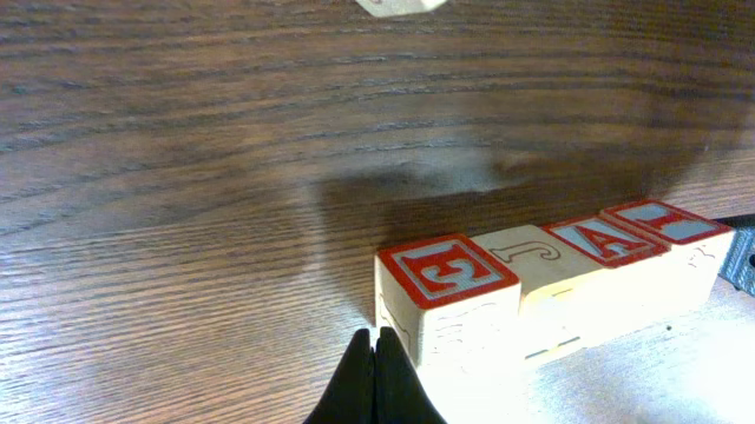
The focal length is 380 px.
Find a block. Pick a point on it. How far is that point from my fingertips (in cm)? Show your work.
Where the fingertips would meet: at (374, 348), depth ≈ 9.5 cm
Block: at (446, 289), depth ≈ 9.6 cm
Ahead = object depth − fingertip depth = 9.6 − 9.5 = 0.1 cm
Right of the fingertips ≈ 1.8 cm
Down from the fingertips ≈ -1.5 cm
Distance = √(ahead² + right² + down²) = √(0.1² + 1.8² + (-1.5)²) = 2.3 cm
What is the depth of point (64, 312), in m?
0.086
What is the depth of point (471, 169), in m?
0.114
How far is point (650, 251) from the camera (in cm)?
11.6
